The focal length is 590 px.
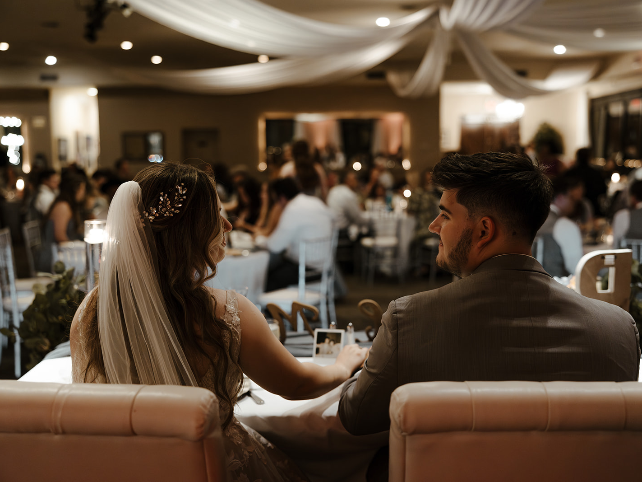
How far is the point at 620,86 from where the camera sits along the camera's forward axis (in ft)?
35.3

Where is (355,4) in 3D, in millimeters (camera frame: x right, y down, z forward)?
(419, -2886, 7178)

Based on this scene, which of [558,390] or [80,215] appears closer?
[558,390]

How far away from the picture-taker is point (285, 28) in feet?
15.8

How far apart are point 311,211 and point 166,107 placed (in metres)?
9.54

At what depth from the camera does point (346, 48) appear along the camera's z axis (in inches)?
213

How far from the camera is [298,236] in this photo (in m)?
4.64

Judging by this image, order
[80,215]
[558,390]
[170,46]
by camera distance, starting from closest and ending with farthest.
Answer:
[558,390], [80,215], [170,46]

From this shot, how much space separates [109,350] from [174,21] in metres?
3.76

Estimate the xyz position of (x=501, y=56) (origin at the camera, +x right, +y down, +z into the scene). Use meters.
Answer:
(3.36, -3.43, 10.95)

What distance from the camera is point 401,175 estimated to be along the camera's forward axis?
1320 centimetres

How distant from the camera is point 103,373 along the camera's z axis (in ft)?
4.57

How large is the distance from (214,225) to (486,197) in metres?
0.62

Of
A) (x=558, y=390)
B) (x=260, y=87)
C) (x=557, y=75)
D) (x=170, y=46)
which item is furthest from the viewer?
(x=557, y=75)

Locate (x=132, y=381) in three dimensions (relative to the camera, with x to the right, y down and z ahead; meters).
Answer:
(-0.44, 0.33, 1.39)

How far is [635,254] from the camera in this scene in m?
4.17

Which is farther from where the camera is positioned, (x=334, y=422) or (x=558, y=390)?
(x=334, y=422)

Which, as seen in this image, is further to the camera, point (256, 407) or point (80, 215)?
point (80, 215)

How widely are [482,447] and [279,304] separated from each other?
316 centimetres

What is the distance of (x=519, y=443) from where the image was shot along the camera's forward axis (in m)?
1.03

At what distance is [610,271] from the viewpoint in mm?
1892

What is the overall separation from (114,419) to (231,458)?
1.62 ft

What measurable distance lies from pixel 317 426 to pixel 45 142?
14.3 meters
